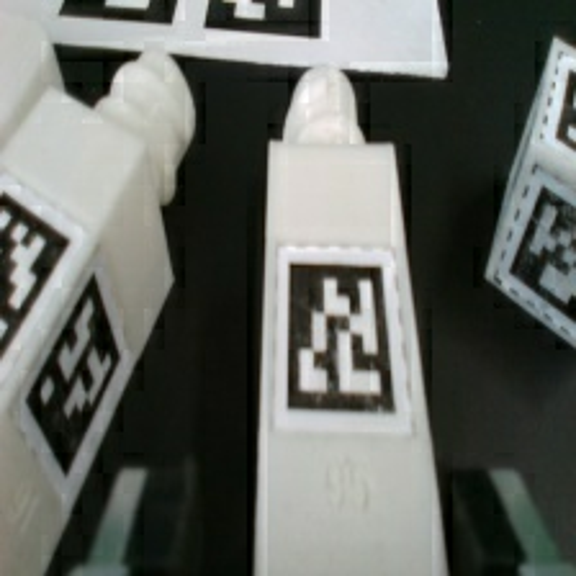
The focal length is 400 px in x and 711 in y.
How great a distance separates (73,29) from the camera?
0.544 ft

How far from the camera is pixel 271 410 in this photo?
0.241ft

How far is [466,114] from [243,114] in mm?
83

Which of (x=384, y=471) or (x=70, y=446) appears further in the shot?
(x=70, y=446)

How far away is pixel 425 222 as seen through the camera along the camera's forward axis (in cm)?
13.1

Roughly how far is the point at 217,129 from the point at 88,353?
69 millimetres

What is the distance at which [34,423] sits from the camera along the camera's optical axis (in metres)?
0.08

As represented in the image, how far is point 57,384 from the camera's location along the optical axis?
85mm

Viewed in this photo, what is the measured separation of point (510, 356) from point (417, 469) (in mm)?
60

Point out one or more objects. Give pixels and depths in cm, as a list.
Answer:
- tagged cube [541,219]: 10.7 cm
- white chair bar [335,284]: 8.4 cm

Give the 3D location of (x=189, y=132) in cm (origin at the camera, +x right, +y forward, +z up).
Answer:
(-3.1, 12.2, 2.6)

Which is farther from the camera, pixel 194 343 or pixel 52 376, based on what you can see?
pixel 194 343

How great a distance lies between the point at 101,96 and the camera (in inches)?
5.96

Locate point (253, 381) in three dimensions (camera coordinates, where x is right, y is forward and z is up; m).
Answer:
(-0.011, 0.110, -0.015)

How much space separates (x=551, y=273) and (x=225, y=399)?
0.09 meters

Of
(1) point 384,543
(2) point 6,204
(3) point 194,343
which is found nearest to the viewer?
(1) point 384,543

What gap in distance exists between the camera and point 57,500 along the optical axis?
3.61 inches

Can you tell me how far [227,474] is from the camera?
0.10 meters
